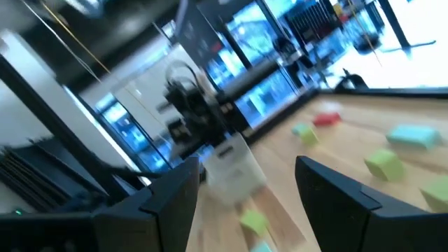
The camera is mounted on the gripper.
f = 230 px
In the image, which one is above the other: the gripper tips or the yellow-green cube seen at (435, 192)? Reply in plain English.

The gripper tips appear above the yellow-green cube seen at (435, 192) in the image.

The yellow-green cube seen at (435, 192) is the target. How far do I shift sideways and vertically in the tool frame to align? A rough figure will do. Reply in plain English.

Go 21 centimeters right and 9 centimeters down.

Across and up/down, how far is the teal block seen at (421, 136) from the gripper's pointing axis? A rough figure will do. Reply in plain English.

It's 27 centimeters right and 8 centimeters down.

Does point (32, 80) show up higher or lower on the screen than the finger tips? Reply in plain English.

In the camera image, point (32, 80) appears higher than the finger tips.

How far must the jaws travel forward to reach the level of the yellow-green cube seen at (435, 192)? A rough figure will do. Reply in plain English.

Estimated 10 centimeters.

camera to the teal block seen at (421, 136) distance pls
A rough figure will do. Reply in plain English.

It's 33 centimeters away.

